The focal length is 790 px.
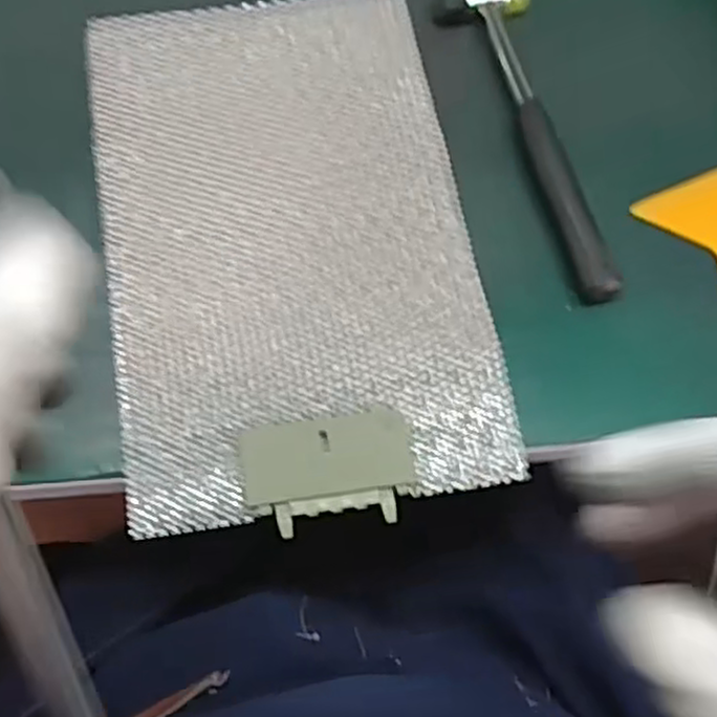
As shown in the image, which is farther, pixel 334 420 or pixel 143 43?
pixel 143 43

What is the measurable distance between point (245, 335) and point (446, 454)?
0.405 ft

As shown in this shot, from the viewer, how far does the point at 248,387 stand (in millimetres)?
410

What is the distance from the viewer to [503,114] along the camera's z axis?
506 mm

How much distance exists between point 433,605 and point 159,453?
17.4 cm

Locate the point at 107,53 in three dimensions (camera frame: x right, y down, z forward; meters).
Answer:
(-0.157, -0.190, 0.496)

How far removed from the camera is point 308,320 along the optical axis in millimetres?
431

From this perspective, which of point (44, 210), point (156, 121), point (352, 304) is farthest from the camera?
point (156, 121)

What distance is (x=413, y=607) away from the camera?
438 mm

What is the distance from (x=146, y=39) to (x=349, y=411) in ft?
0.923

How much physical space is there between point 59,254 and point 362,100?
0.364 meters

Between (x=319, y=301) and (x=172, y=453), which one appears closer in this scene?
(x=172, y=453)

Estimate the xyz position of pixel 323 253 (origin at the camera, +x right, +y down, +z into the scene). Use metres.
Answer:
(-0.020, -0.060, 0.454)

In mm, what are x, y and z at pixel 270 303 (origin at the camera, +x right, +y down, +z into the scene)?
(-49, -30, 435)

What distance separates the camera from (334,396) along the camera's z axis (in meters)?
0.414

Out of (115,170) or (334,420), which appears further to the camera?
(115,170)

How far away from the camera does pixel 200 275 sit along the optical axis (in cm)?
44.1

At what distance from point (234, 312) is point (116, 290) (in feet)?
0.215

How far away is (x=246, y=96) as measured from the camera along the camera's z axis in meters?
0.501

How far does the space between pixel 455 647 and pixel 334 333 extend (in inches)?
6.74

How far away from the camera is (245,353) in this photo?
1.373 feet

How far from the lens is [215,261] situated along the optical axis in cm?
44.7

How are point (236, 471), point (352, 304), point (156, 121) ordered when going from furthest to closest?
point (156, 121) → point (352, 304) → point (236, 471)
